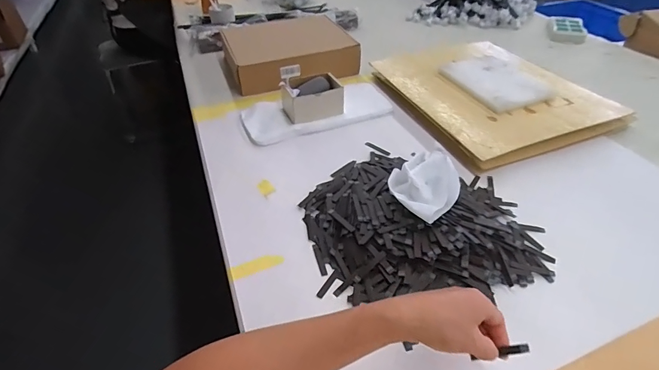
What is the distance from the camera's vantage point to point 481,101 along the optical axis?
2.635 feet

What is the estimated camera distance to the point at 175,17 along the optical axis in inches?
56.19

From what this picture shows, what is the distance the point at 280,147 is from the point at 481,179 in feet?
1.303

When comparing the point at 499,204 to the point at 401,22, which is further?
the point at 401,22

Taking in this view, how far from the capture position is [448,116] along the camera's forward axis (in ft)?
2.529

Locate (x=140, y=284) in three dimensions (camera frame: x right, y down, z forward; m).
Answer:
(-0.826, 0.433, 1.692)

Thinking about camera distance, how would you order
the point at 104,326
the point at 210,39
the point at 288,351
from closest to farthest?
the point at 288,351, the point at 210,39, the point at 104,326

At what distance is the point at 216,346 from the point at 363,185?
14.48 inches

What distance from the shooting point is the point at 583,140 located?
760 mm

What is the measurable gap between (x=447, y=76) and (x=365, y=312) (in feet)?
2.250

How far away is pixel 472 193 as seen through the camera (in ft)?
2.170

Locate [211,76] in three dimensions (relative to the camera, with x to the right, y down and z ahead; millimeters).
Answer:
(-316, -292, 1013)

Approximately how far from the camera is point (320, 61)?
0.949 metres

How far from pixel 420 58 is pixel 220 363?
33.94 inches

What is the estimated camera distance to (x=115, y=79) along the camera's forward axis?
6.020 feet

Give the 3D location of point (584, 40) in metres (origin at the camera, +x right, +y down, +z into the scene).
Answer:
(0.783, -0.443, 1.150)

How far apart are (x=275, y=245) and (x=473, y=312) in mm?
488

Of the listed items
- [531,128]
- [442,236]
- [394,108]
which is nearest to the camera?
[442,236]

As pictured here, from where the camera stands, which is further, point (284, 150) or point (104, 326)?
point (104, 326)

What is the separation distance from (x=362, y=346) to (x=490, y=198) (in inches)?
15.92

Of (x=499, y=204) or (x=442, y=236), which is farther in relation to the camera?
(x=499, y=204)

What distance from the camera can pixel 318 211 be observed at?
63.0 cm

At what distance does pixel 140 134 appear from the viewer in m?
2.009
